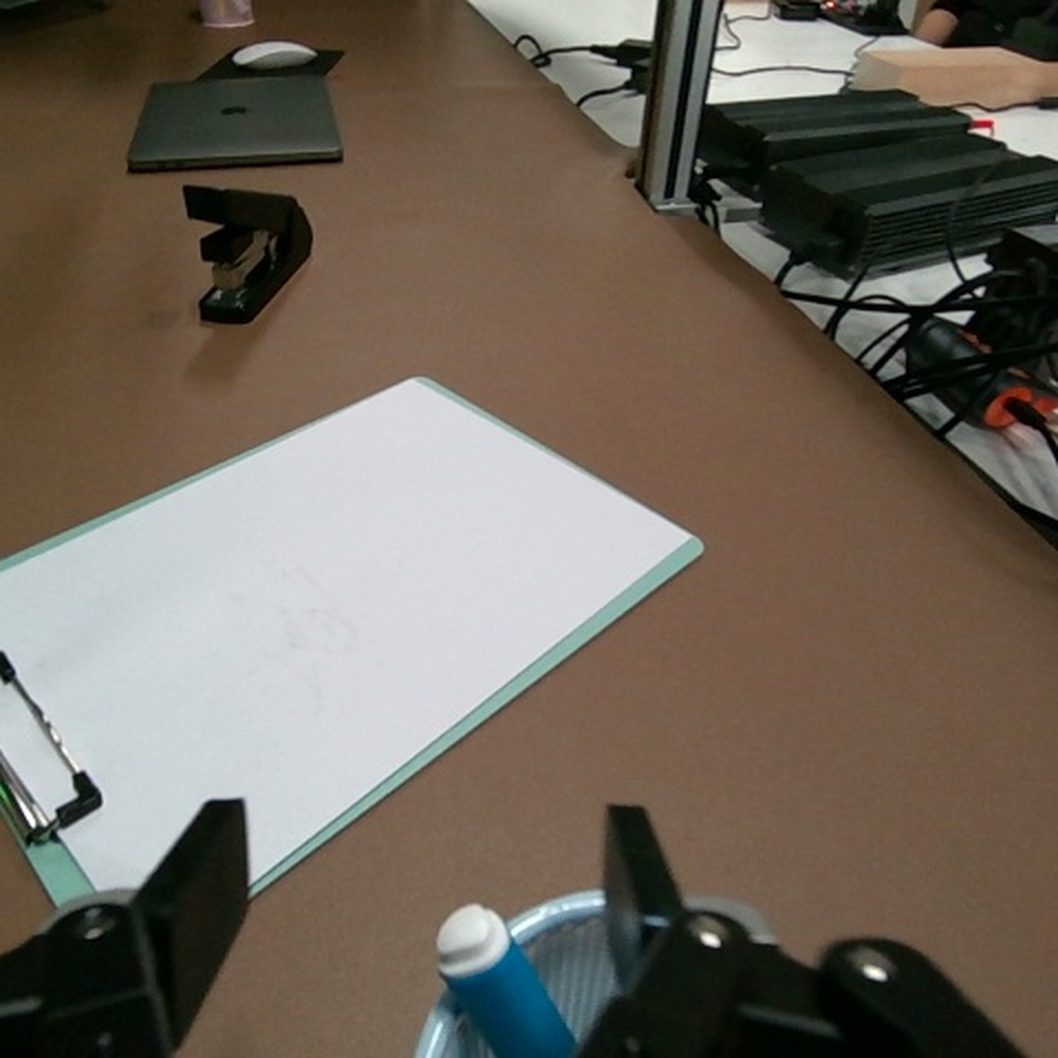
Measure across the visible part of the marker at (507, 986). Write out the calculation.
Physical span ~ 1.6 cm
Edges: (466, 1013), (537, 969)
Span in pixels = sqrt((537 - 466)**2 + (1013 - 969)**2) = 84 px
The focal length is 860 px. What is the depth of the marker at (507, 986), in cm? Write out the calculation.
Depth = focal length * physical span / span in pixels = 860 * 1.6 / 84 = 16.4 cm
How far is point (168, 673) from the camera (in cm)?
35.2
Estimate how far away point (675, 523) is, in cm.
43.4
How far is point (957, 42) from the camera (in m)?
1.348
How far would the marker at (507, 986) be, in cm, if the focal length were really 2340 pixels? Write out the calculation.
Depth = focal length * physical span / span in pixels = 2340 * 1.6 / 84 = 44.6 cm
